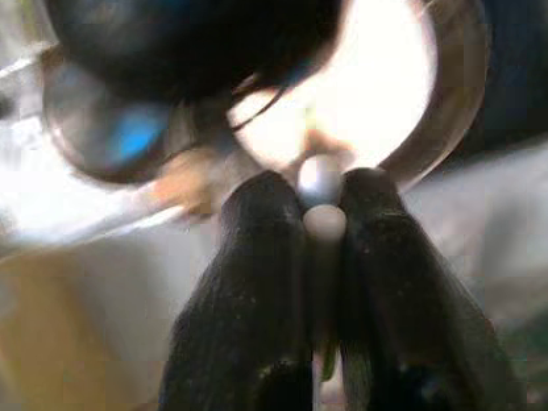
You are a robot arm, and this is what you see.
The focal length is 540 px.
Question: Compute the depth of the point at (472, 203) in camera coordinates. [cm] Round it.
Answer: 58 centimetres.

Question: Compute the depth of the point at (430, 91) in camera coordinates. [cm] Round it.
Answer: 48 centimetres.

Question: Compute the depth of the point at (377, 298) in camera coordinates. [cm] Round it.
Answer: 6 centimetres.

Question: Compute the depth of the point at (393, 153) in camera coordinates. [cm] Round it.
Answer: 51 centimetres.

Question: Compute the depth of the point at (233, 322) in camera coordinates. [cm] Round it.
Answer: 6 centimetres.

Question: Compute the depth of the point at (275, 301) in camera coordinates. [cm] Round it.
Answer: 6 centimetres.

